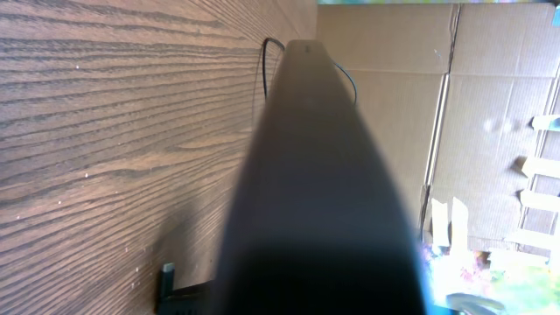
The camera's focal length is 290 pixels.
Prompt: Distance between the spot at (94,181) and the spot at (304,33) please
Use cm. Tell me briefly.
Response: It comes to 71.2 centimeters.

Prompt: Relative to the camera, is the spot at (94,181) nearer than the spot at (479,214)? Yes or no?
Response: Yes.

Prompt: Which is the more distant of the spot at (304,33) and the spot at (175,144)? Tell me briefly.
Response: The spot at (304,33) sits farther back.

